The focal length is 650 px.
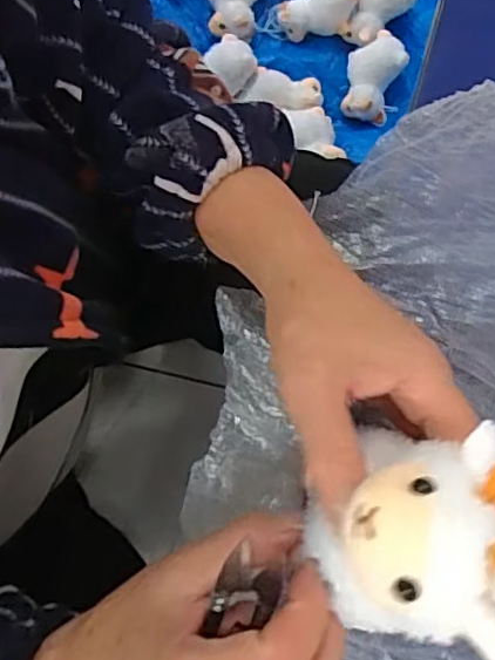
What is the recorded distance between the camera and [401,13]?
2.705ft

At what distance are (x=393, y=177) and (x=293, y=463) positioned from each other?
0.151 m

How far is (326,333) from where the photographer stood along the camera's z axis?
0.265 meters

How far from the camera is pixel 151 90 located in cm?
32.2

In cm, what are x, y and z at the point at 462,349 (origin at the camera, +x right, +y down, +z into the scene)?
(11.0, 0.9, 33.2)

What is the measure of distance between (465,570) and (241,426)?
0.480ft

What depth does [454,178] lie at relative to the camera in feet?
1.085

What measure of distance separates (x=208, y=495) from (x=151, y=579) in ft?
0.180

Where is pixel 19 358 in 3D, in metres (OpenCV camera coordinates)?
(-0.098, 0.008, 0.318)

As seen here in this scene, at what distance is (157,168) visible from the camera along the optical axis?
0.986ft

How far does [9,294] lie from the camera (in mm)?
276

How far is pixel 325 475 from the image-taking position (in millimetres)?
252

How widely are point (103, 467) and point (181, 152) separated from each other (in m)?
0.636

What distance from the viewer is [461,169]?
1.078 feet

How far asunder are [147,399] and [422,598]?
2.249 feet

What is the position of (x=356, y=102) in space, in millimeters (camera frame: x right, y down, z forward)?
(143, -303, 820)

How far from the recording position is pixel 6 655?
308 millimetres

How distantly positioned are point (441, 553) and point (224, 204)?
0.169 metres
